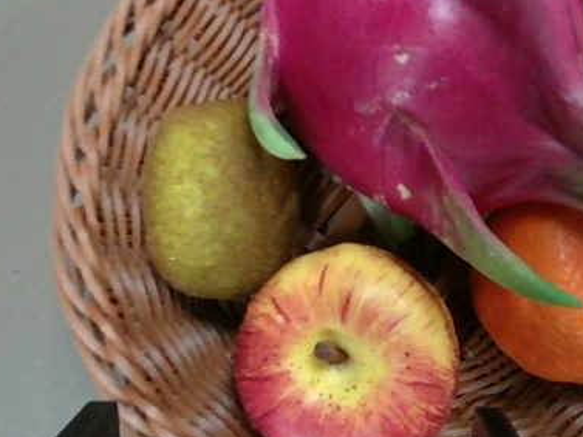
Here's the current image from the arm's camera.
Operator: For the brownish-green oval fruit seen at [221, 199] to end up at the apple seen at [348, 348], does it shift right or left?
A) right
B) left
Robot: A) right
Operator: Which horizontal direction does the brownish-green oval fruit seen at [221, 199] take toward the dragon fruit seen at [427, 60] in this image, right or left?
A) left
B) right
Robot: B) right
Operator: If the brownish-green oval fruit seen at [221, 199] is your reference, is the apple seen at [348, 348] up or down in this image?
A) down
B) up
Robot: A) down
